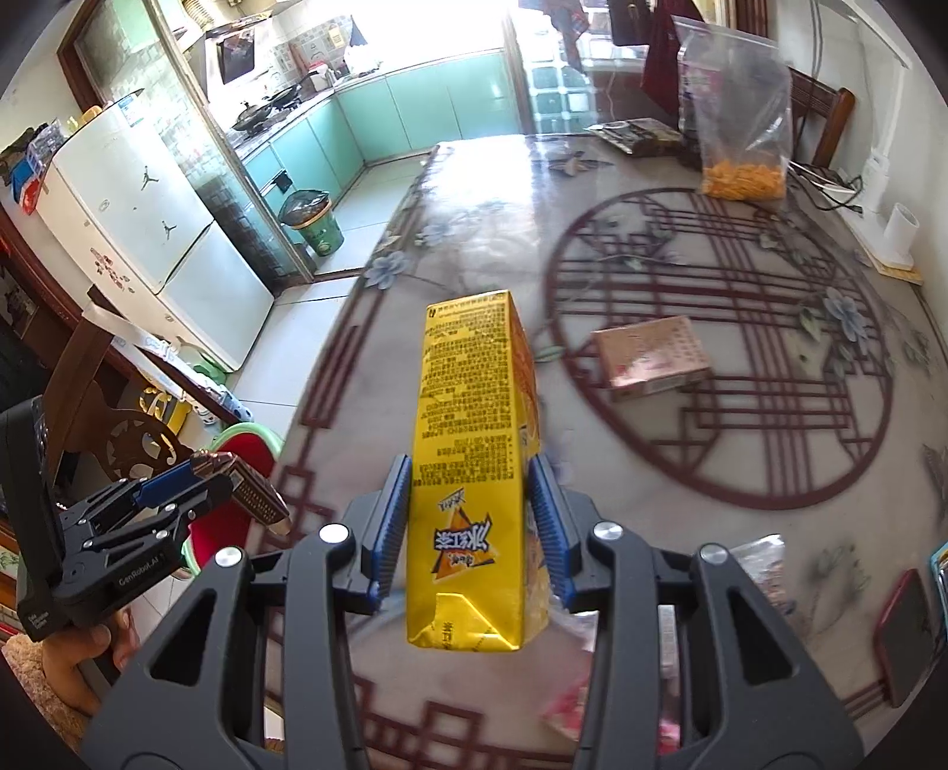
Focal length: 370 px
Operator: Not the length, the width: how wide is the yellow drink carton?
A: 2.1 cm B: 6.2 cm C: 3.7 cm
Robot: C
